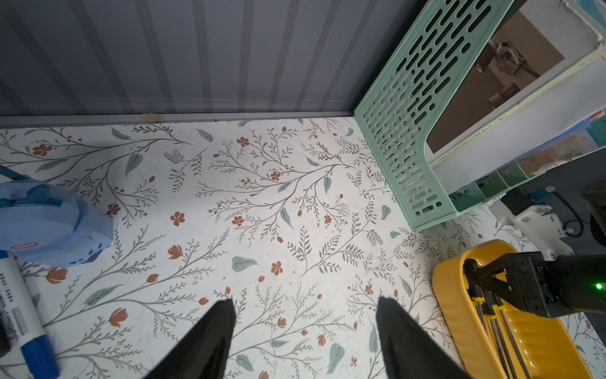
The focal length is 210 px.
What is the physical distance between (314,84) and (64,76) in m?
0.344

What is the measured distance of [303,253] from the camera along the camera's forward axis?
30.3 cm

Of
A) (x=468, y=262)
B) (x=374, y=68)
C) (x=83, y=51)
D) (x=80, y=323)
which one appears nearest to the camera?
(x=80, y=323)

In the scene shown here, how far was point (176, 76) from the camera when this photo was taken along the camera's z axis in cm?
30.1

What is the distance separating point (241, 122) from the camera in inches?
14.13

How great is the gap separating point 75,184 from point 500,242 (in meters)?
0.602

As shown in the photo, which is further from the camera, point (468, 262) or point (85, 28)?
point (468, 262)

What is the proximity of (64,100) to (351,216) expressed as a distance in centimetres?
43.4

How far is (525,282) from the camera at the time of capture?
273 millimetres

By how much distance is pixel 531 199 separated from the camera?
0.988ft

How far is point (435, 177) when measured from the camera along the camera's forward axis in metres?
0.325

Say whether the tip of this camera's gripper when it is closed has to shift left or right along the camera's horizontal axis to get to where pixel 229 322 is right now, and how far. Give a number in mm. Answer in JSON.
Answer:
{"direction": "left", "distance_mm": 32}

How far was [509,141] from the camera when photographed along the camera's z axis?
0.266 m

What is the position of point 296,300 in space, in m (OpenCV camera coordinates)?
(-0.007, 0.135, 0.275)

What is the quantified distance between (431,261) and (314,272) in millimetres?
216

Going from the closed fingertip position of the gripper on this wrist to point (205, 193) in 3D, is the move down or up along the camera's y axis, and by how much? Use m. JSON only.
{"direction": "up", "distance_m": 0.045}

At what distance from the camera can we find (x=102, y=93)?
0.291 metres

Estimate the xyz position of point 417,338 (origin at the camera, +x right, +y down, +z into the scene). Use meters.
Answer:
(0.038, 0.046, 0.070)

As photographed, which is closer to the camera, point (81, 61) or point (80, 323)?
point (80, 323)

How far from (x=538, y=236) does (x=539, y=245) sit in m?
0.011

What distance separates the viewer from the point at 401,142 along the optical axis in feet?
1.205

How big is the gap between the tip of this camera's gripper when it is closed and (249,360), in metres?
0.198

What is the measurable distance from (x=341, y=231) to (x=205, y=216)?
20.0 cm

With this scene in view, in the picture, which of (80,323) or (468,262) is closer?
(80,323)

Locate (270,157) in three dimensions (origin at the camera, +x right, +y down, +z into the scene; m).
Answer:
(-0.052, -0.048, 0.349)

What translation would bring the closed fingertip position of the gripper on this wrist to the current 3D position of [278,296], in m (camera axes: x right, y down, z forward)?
(-0.031, 0.077, 0.175)

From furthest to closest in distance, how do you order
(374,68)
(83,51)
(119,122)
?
1. (374,68)
2. (119,122)
3. (83,51)
